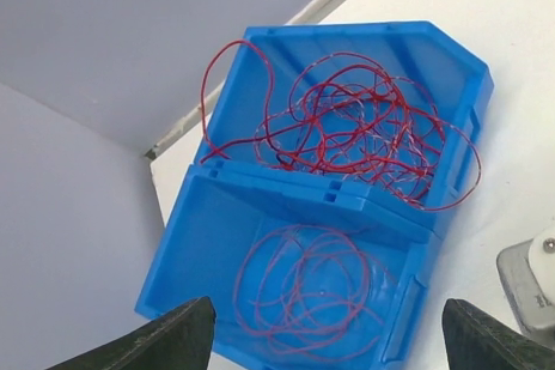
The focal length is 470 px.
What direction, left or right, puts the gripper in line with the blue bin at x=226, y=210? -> left
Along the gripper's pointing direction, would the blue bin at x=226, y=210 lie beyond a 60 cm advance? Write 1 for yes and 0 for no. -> 0
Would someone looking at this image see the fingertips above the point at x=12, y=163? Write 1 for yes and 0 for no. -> 0
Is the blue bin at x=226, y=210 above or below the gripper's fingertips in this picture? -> above
